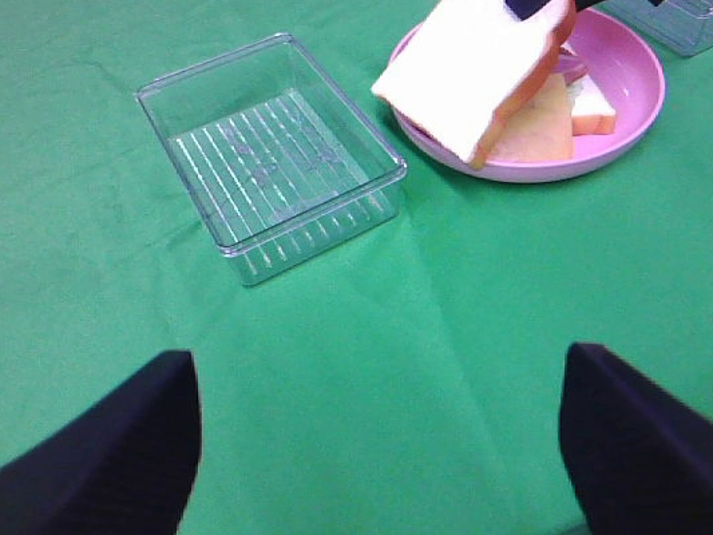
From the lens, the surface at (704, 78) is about 526 millimetres away.
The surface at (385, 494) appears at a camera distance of 355 millimetres.
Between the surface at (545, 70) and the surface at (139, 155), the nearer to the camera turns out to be the surface at (545, 70).
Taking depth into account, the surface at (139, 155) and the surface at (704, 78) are 462 millimetres apart.
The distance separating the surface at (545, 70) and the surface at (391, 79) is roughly 110 millimetres.
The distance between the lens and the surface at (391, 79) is 473 millimetres.
